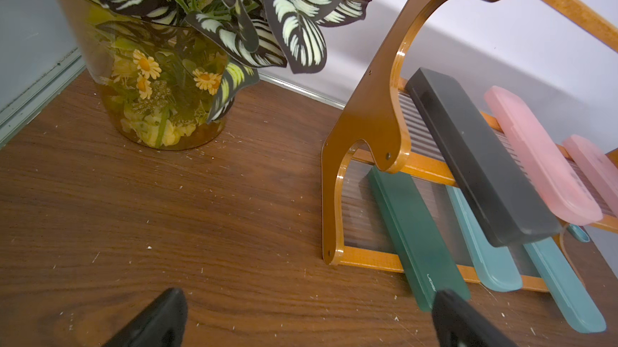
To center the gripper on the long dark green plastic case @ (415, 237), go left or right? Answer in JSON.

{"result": "right"}

